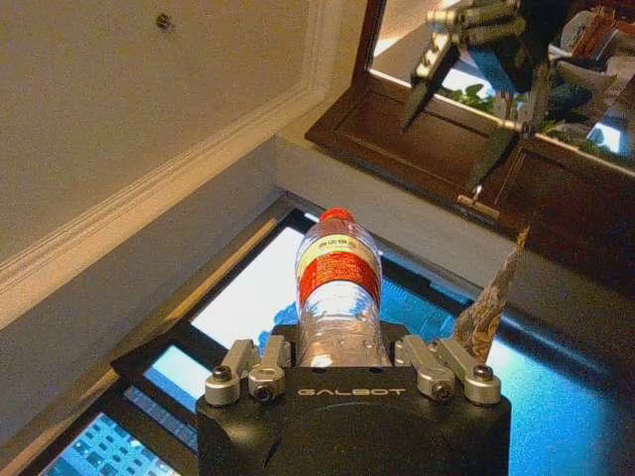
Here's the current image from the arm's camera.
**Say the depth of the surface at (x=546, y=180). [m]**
Roughly 1.62 meters.

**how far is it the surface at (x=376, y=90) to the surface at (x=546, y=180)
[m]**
Somewhere around 0.86 meters.

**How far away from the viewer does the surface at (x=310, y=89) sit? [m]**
Maybe 2.06 meters.

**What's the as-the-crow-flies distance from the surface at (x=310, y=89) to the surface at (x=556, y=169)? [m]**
It's about 1.23 meters.

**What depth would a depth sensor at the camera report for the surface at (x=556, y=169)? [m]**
The depth is 1.62 meters.

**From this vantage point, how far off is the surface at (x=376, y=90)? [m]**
About 1.89 meters from the camera.

